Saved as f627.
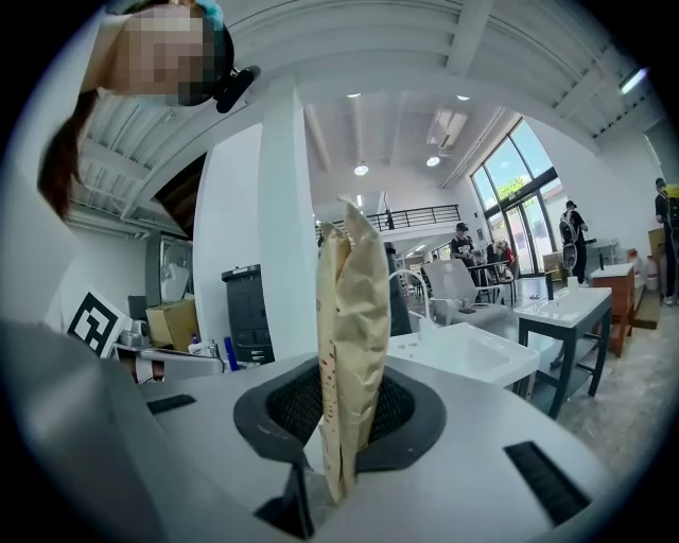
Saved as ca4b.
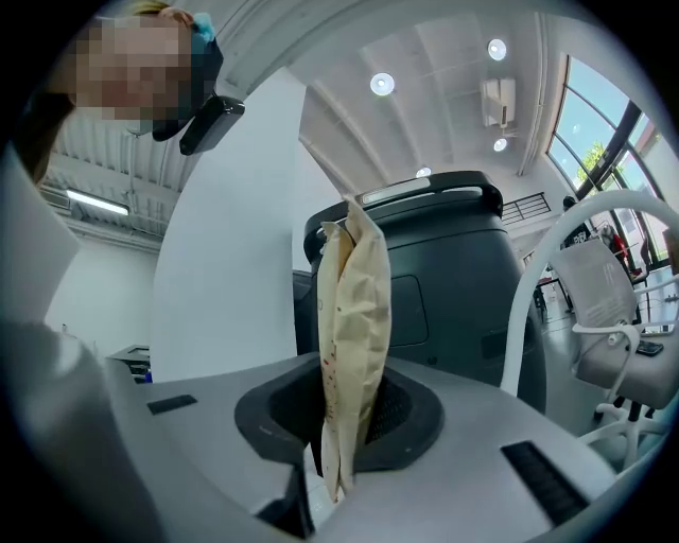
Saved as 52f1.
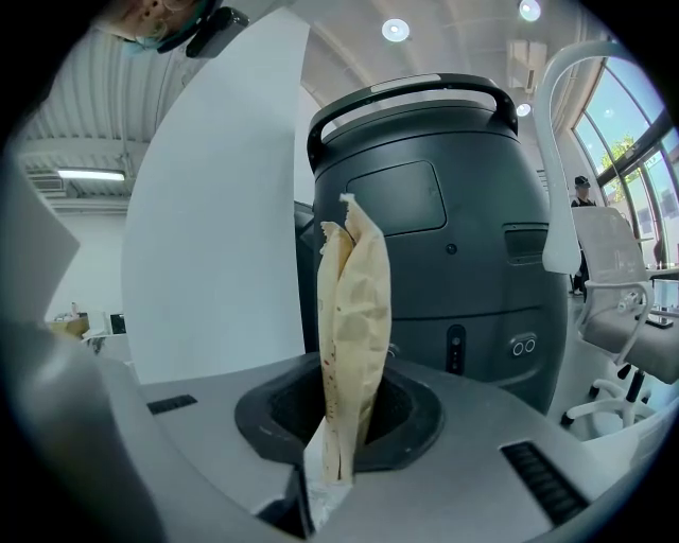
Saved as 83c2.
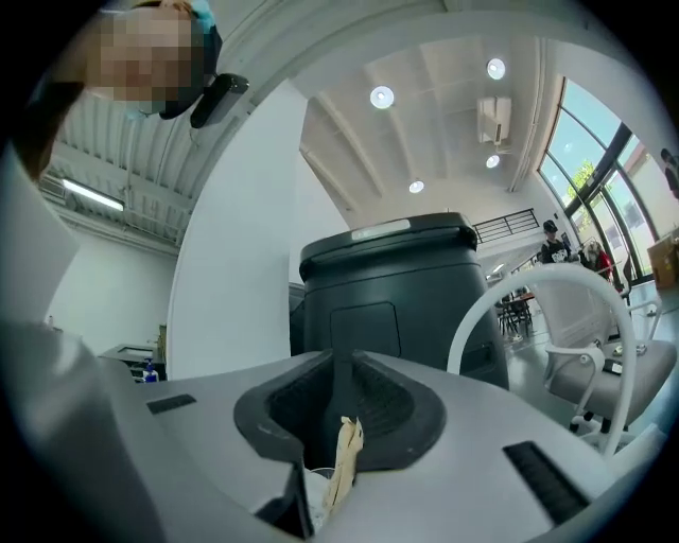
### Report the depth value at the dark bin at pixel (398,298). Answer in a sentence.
It's about 0.3 m away.

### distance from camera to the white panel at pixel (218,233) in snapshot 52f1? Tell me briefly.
0.2 m, roughly.

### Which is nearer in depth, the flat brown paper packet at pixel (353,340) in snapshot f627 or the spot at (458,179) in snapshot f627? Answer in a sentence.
I'd say the flat brown paper packet at pixel (353,340) in snapshot f627.

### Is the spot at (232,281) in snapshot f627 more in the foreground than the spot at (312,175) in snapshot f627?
yes

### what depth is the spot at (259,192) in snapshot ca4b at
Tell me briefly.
Roughly 0.3 m.

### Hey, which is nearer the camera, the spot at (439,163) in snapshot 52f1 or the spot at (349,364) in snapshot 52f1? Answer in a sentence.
It's the spot at (349,364) in snapshot 52f1.

